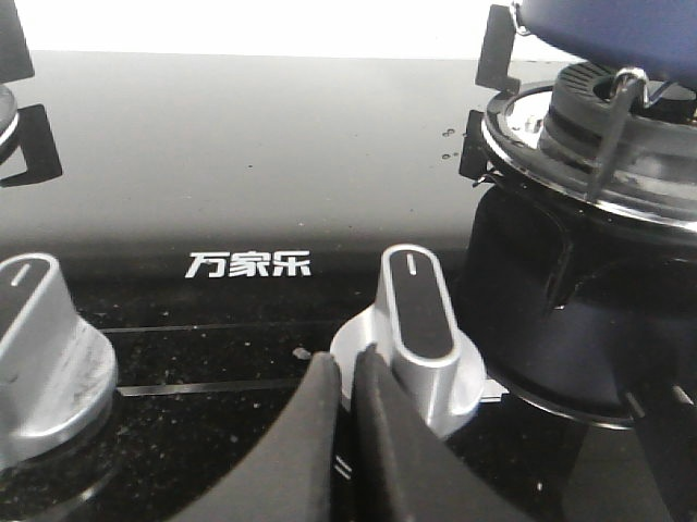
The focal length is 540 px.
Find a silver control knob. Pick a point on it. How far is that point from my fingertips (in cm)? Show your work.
Where the fingertips would meet: at (347, 391), depth ≈ 11.6 cm
Silver control knob: at (57, 361), depth ≈ 14.4 cm
Forward = object depth − fingertip depth = 14.4 − 11.6 = 2.8 cm
Right of the fingertips ≈ -7.7 cm
Down from the fingertips ≈ -0.1 cm
Straight-line distance = √(forward² + right² + down²) = √(2.8² + (-7.7)² + (-0.1)²) = 8.2 cm
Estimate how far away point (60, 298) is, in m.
0.147
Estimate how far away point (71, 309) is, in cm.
15.3
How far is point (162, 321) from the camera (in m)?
0.182
